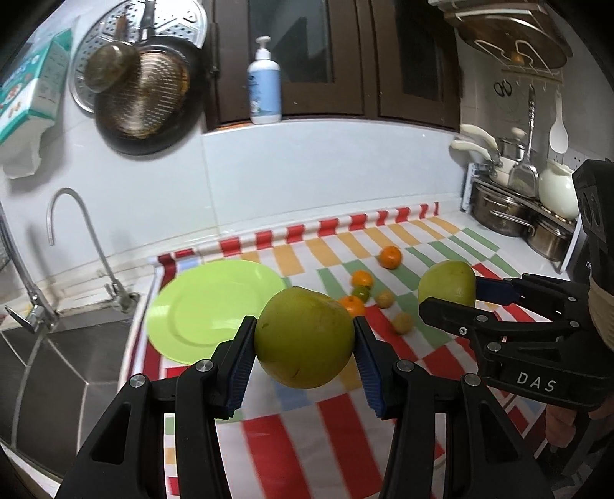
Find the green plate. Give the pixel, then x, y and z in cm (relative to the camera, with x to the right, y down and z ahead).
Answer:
(200, 307), at (-16.2, 7.3, 33.6)

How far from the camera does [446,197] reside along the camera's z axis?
23.93 inches

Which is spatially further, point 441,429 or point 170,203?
point 170,203

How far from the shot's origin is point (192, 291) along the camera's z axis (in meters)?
0.36

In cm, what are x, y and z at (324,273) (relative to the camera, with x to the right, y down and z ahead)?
(3.4, 2.2, 40.5)

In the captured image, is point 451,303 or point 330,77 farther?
point 330,77

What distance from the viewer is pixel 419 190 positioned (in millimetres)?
568

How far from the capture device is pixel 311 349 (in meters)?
0.09

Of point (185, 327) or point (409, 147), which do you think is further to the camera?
point (409, 147)

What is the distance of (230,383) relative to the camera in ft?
0.23

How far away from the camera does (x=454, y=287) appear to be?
0.13 metres

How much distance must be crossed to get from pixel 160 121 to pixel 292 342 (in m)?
0.39

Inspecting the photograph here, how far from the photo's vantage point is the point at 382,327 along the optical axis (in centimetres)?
29.4

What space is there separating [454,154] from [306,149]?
0.47 meters

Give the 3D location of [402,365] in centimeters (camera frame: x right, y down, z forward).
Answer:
(3.5, 3.8, 7.3)

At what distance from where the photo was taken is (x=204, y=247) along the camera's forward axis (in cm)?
43.4

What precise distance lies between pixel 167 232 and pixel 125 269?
13.6 centimetres

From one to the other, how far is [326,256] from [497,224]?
527 mm
